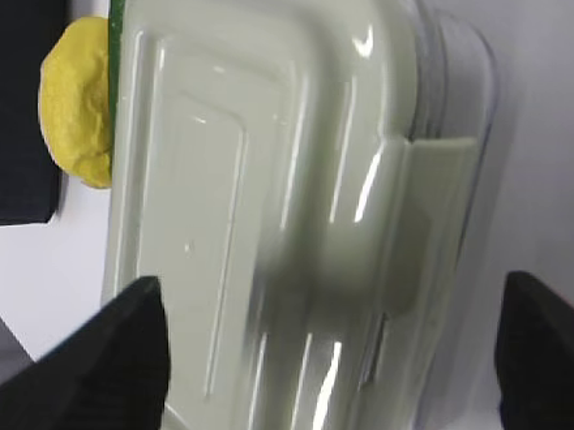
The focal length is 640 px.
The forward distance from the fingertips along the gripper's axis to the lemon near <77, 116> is 131 millimeters.
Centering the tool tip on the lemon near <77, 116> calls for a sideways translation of 91 millimeters to the left.
